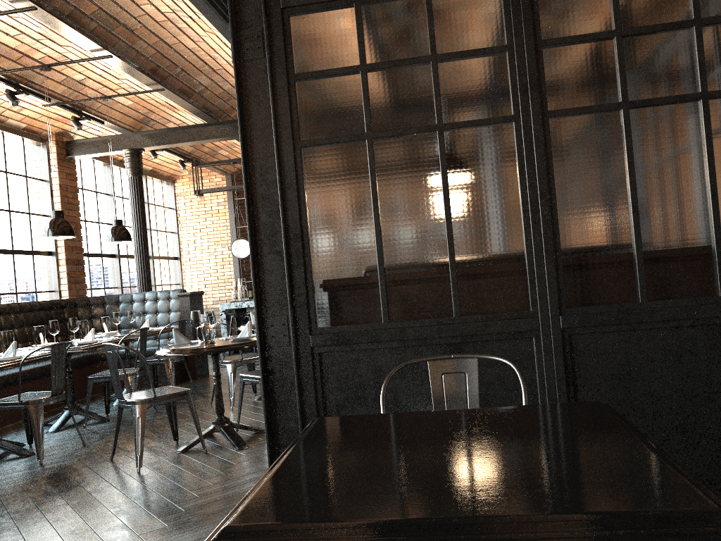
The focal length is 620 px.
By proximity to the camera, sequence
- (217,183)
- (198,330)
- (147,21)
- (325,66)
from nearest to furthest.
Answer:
(325,66)
(147,21)
(198,330)
(217,183)

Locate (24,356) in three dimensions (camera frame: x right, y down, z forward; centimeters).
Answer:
(-266, 68, 495)

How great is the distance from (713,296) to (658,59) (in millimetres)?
1004

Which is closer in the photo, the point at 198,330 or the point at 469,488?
the point at 469,488

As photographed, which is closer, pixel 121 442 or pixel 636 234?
pixel 636 234

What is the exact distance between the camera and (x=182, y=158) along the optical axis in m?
10.7

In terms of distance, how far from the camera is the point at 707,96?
255 centimetres

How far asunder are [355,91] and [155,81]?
4829 mm

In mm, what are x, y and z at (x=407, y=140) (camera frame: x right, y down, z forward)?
(205, -569, 2733)

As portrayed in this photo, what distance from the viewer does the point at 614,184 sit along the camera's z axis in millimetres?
2614

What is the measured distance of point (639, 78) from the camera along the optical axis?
8.53 ft

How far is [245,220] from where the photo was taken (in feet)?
43.4

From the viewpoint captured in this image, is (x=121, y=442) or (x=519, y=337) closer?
(x=519, y=337)

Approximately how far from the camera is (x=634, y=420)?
102 inches

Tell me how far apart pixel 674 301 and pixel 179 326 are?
5418 mm

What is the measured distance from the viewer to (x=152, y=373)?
781 centimetres

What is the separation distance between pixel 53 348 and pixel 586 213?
3967 mm

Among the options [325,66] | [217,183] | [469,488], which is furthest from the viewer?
[217,183]

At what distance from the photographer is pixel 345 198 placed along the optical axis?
277 centimetres

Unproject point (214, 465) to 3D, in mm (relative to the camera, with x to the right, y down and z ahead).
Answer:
(-959, 1283, 4100)

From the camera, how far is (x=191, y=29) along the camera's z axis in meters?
6.02

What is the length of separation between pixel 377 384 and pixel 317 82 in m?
1.37

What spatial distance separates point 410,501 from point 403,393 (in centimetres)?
167
